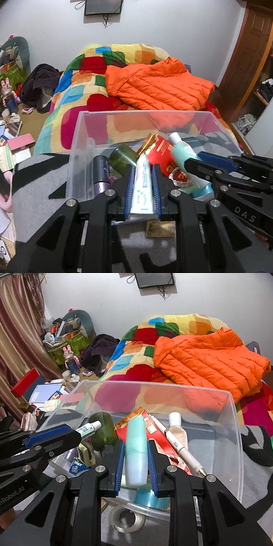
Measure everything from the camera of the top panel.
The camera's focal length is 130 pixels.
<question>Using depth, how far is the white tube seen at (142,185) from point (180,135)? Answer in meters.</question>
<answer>0.196 meters</answer>
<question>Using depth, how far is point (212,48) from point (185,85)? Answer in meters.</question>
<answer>1.769 meters</answer>
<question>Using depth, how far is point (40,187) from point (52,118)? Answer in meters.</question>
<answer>0.333 meters</answer>
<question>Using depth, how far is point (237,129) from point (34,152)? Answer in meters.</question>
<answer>1.745 meters</answer>
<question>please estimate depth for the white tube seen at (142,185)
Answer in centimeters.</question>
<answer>10.0 centimeters</answer>
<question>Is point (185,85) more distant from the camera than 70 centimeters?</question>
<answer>no</answer>
